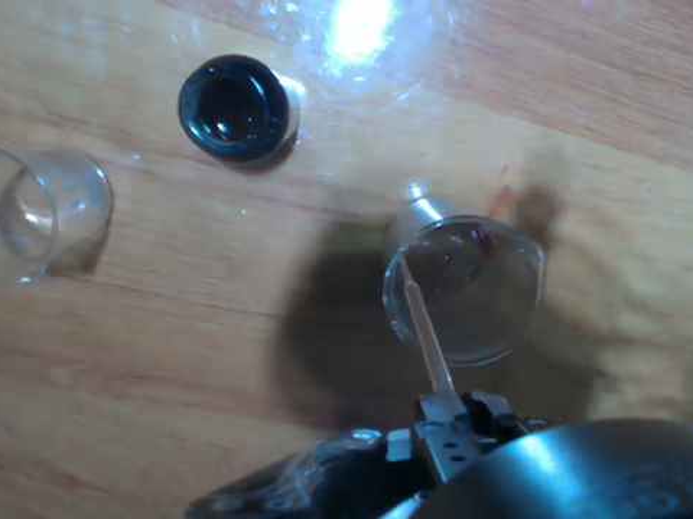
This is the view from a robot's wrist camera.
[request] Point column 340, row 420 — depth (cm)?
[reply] about 46.5 centimetres
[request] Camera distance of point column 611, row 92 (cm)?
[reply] about 40.5 centimetres
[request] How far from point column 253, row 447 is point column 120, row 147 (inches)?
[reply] about 9.0 inches
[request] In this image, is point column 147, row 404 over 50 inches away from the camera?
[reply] no
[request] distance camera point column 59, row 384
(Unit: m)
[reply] about 0.471 metres
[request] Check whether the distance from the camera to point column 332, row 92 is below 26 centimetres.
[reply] no
